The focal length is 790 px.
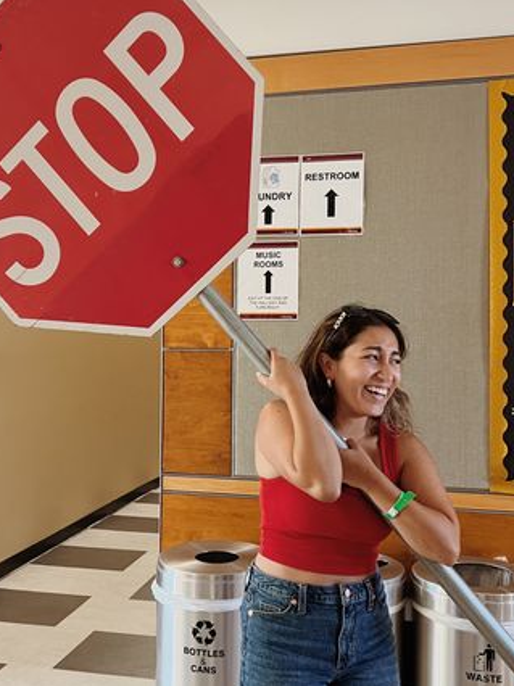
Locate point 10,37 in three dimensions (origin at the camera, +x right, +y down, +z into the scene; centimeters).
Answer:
(-29, -36, 92)

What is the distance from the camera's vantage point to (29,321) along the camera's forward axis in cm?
90

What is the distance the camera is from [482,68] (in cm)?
284

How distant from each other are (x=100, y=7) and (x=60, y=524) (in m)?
5.34

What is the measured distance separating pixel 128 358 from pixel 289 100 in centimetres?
453

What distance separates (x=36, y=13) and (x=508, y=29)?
236cm

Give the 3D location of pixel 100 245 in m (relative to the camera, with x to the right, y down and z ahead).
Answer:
(-0.18, -0.11, 0.90)

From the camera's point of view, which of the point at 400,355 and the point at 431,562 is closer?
the point at 431,562

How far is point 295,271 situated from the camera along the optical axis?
2.97 metres

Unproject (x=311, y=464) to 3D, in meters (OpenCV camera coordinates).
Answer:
(0.09, 0.21, 1.37)

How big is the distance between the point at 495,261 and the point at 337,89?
0.86 m

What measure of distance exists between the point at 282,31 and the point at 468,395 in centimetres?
154

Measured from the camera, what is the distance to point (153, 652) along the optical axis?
385 cm

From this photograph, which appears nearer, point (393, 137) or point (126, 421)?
point (393, 137)

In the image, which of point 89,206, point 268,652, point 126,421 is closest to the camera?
point 89,206

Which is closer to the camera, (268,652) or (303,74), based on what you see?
(268,652)

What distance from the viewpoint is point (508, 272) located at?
9.23ft

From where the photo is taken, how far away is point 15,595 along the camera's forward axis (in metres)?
4.65

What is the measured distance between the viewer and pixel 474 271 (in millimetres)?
2849

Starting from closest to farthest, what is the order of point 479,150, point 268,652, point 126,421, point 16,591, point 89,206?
point 89,206, point 268,652, point 479,150, point 16,591, point 126,421

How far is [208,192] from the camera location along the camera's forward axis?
0.88 meters

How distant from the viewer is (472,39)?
286 centimetres

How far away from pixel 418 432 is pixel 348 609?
141 cm
